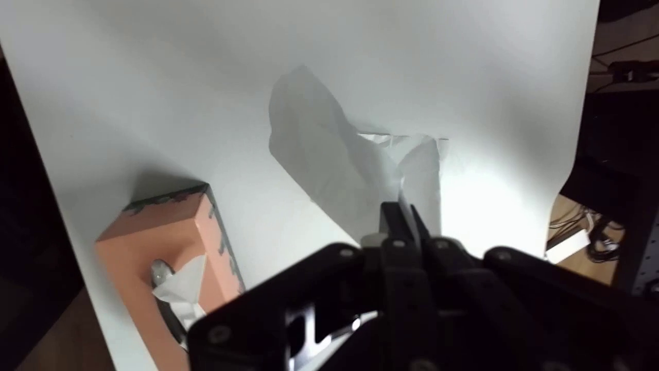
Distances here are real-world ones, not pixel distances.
I'm wondering how far pixel <504, 296> is from pixel <470, 66>. No need to be exact. Tell me briefly. The estimated distance from pixel <504, 296> to pixel <470, 66> is 524 millimeters.
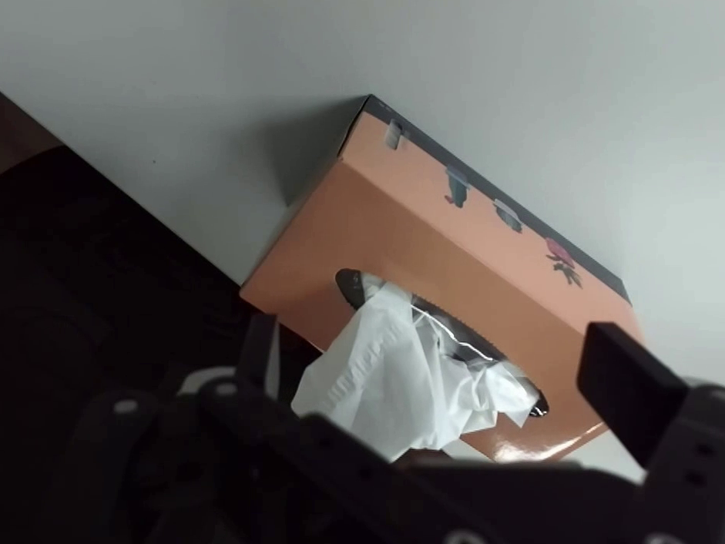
I'm wondering how far pixel <408, 478> is from pixel <87, 345>. No need to be exact. Tell me briefly. The estimated distance from pixel <408, 478> to pixel <87, 345> is 583 millimeters.
